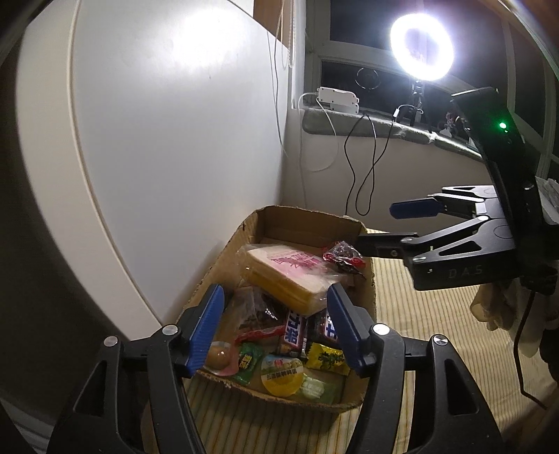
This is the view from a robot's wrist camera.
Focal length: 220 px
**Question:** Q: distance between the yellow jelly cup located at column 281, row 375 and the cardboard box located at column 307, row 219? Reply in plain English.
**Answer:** I get 22.9 cm.

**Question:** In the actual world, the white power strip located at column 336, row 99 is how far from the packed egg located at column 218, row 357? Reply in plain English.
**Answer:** Around 73.5 cm, point to point.

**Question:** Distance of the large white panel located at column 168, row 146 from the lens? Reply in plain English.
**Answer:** I'd say 16.5 cm.

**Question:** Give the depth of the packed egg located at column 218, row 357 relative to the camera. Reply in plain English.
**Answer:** Approximately 18.2 cm.

